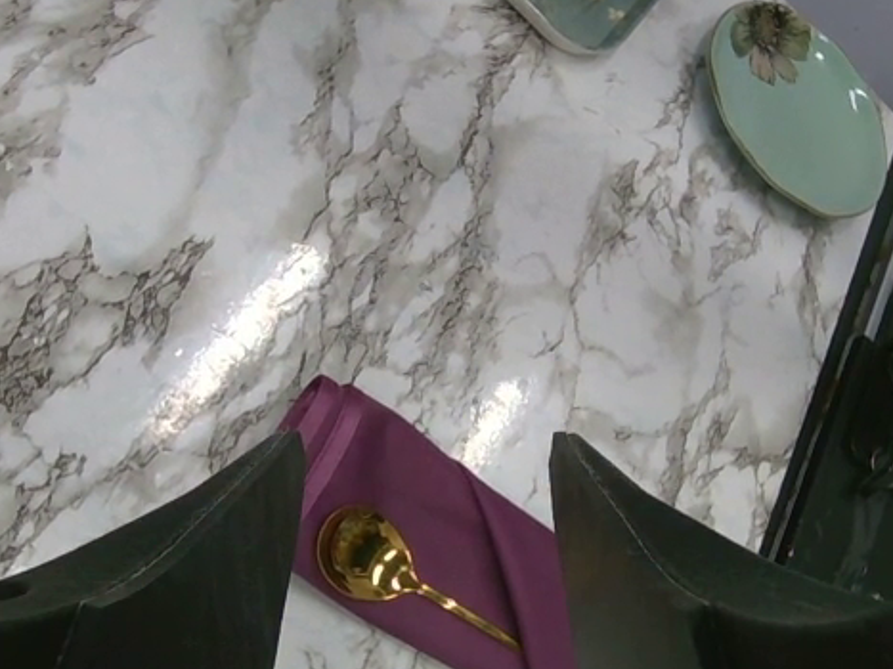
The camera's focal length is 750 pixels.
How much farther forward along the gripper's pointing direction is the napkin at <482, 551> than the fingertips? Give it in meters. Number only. 0.086
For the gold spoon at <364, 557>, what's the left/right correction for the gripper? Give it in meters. left by 0.033
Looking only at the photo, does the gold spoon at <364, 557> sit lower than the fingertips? yes
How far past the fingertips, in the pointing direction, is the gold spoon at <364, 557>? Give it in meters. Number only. 0.065
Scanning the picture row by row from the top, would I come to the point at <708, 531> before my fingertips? no
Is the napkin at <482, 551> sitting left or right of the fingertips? right
